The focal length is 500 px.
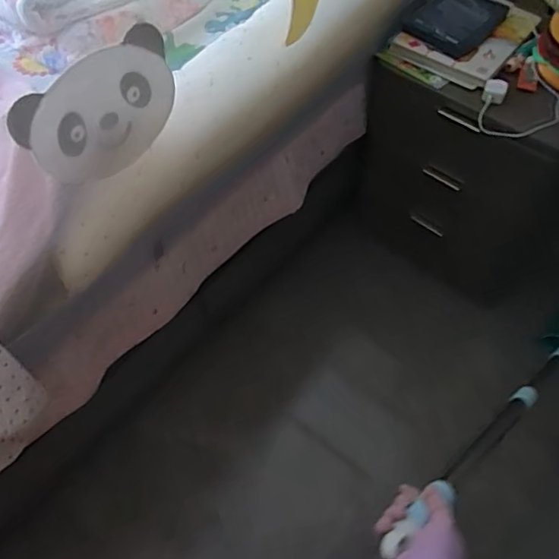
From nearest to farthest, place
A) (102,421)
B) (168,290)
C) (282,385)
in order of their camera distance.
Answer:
1. (168,290)
2. (102,421)
3. (282,385)

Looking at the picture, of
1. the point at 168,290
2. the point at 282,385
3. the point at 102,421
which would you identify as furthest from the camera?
the point at 282,385

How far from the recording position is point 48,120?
0.59m

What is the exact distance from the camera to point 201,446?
50.90 inches

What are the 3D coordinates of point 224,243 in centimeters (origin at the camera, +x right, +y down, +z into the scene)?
(-12.0, -7.9, 109.1)

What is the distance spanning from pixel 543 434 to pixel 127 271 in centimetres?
91.1

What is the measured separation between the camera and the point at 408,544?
48.4 centimetres

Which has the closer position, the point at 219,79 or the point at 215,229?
the point at 219,79

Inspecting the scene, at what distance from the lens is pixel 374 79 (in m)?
1.23

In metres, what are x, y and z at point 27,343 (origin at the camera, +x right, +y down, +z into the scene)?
(-0.396, 0.101, 0.787)

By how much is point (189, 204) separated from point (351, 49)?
0.47 m

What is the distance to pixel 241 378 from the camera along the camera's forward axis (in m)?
1.33

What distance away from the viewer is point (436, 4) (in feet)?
3.75

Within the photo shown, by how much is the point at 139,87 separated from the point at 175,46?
1.892ft

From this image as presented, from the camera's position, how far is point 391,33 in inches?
44.57

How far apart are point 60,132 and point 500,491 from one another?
3.395 feet

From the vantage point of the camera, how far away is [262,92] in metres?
0.86

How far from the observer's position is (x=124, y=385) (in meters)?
1.08

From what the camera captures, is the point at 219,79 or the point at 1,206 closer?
the point at 1,206

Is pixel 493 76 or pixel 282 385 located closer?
pixel 493 76

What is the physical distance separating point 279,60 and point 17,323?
59.4 cm

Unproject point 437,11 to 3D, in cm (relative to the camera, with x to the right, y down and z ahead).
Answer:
(35.2, -59.8, 111.9)

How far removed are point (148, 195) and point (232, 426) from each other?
74.1 centimetres
